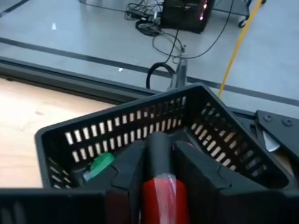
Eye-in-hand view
Need the camera-distance difference: the spot at (x=88, y=51) minus the spot at (x=182, y=173). around 171 centimetres
Need the camera-distance difference: the spot at (x=128, y=23) minus the spot at (x=139, y=58). around 41 centimetres
Need the camera-distance difference: the spot at (x=71, y=10) minus the spot at (x=148, y=75). around 86 centimetres
